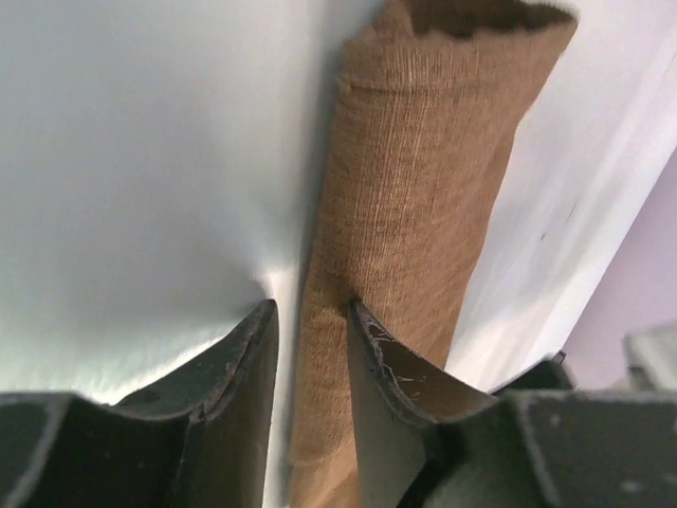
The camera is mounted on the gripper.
### Checking: how far is the surface at (x=49, y=207) from the surface at (x=230, y=161)? (in m)
0.043 meters

### Which has the lower depth value, the surface at (x=49, y=207) or the surface at (x=323, y=464)?
the surface at (x=49, y=207)

### Compute the depth of the surface at (x=230, y=161) in camera coordinates. (in m)
0.113 meters

### Work out how far the surface at (x=208, y=467) is from the camera's viewpoint. (in m)
0.060 meters

### hey which is further back, the surface at (x=446, y=266) or the surface at (x=165, y=194)
the surface at (x=446, y=266)

### Distance from the surface at (x=208, y=467) to the surface at (x=417, y=23)? (in m)
0.123 meters

### Where along the depth axis is the surface at (x=417, y=23), counting from the camera? (in m)
0.129 meters

